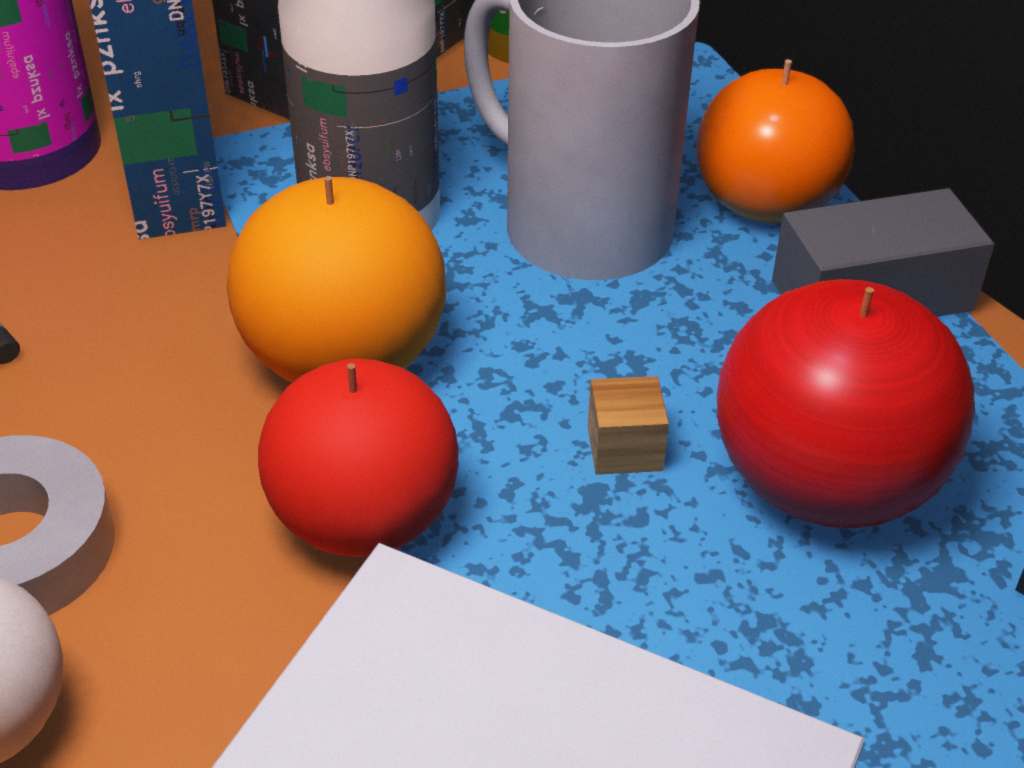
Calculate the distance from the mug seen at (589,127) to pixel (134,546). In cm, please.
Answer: 22.0 centimeters
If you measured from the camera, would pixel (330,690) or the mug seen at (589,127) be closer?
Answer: Pixel (330,690)
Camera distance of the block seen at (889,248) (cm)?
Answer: 54.4 centimeters
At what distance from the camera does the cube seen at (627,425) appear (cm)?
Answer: 49.0 centimeters
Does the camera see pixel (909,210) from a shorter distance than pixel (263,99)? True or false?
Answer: True
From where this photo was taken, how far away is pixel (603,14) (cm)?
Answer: 57.7 centimeters
